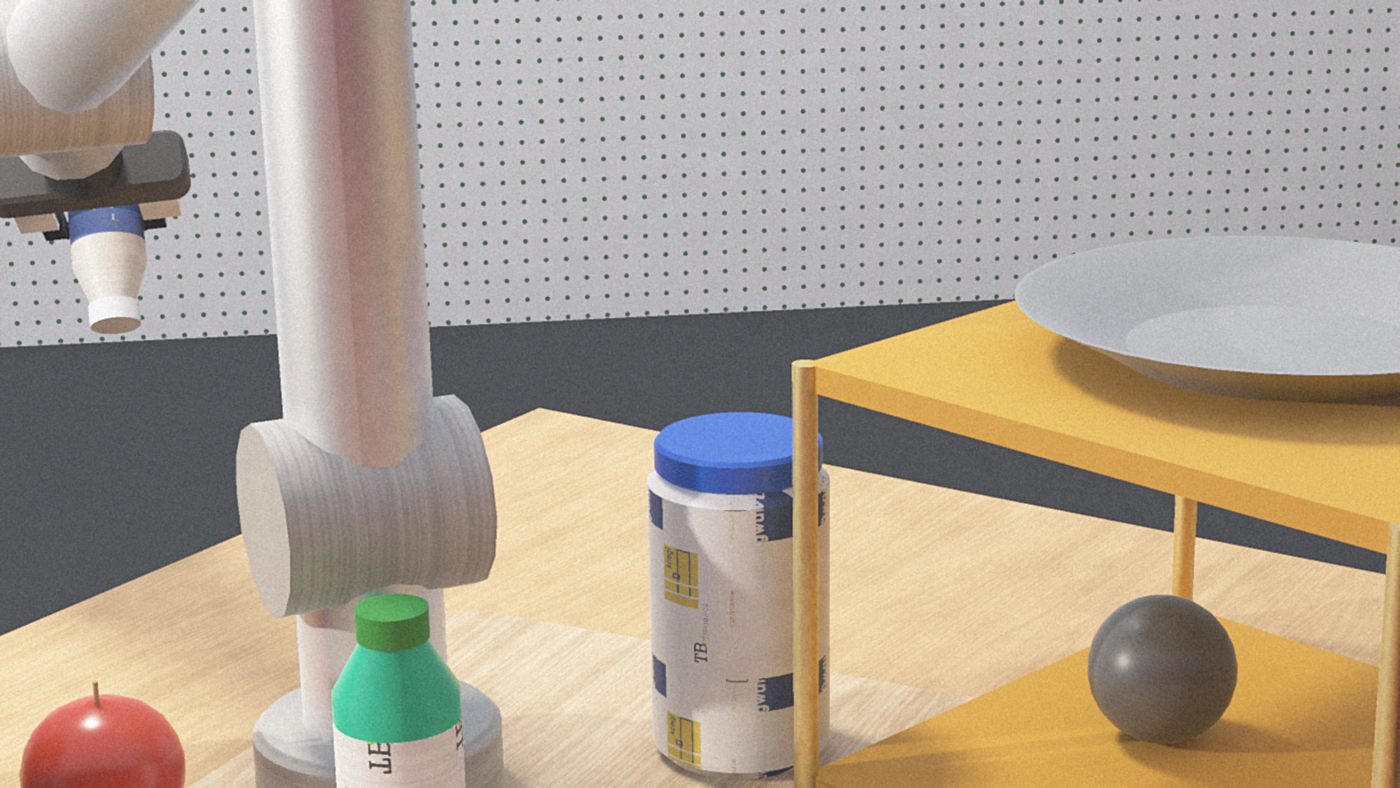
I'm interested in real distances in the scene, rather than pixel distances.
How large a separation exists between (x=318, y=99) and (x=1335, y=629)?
60.4 centimetres

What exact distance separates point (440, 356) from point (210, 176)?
0.509 metres

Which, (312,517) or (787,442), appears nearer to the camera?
(312,517)

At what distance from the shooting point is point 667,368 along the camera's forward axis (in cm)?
425.4

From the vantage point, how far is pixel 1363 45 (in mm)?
4584

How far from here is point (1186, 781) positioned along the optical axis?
1117 mm

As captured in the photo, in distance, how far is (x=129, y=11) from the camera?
1195 mm

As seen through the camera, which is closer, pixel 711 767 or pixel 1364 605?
pixel 711 767

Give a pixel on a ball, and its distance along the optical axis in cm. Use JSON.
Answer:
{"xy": [1162, 669], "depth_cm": 111.9}

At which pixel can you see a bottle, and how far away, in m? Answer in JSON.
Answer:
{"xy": [397, 703], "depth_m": 1.027}

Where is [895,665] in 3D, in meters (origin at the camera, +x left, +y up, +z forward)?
(-0.097, -0.135, 1.277)

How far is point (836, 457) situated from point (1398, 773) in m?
2.902

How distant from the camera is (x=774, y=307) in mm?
4591

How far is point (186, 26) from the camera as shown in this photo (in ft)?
14.169

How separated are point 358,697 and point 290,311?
6.41 inches

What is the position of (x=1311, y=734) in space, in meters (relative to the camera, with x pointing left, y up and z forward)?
(-0.277, -0.154, 1.161)

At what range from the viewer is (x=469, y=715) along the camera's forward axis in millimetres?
1139

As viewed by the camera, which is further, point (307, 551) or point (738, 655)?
point (738, 655)

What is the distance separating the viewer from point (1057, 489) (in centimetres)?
365.0
